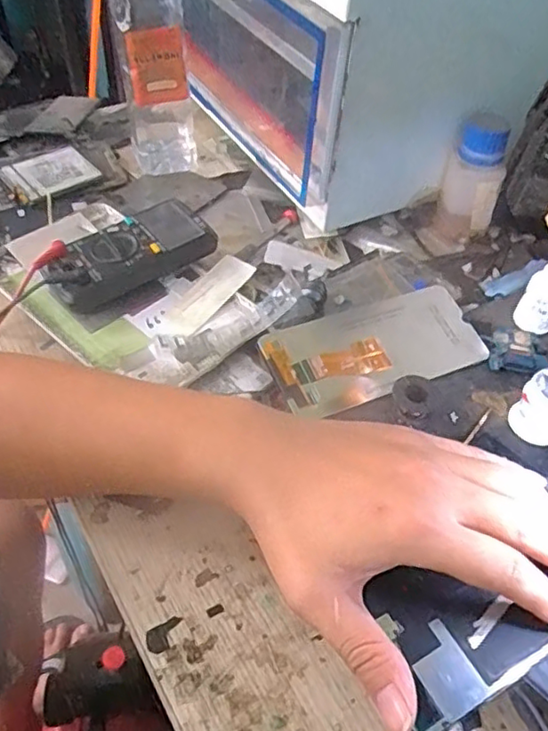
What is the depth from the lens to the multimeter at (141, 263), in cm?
47.9
